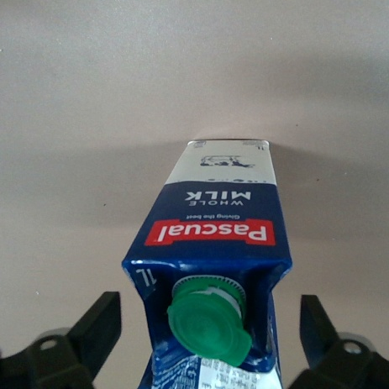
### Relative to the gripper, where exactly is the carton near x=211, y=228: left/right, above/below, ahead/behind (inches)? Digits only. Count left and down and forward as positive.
[-0.1, -1.8, -0.5]

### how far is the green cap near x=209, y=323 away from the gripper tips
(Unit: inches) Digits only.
1.7

